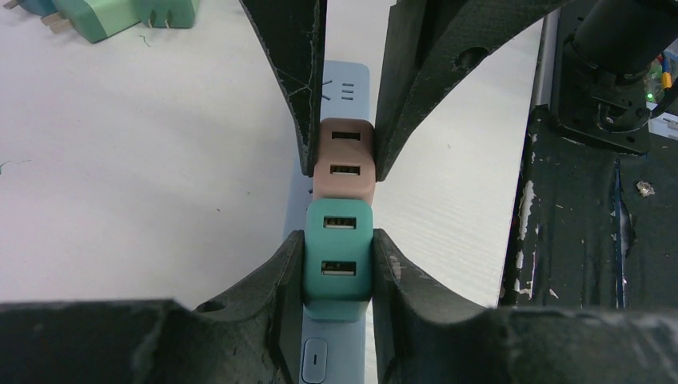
> Is the light-blue power strip at [333, 340] close enough for the gripper's fingertips, given they can travel 0.03 m at most? (yes/no)
no
> The location of the light-blue power strip at [333, 340]: how do I move the teal plug at [337, 258] there, using the camera's left/right, up/down and forward/back?
0.003 m left, 0.042 m down, 0.029 m forward
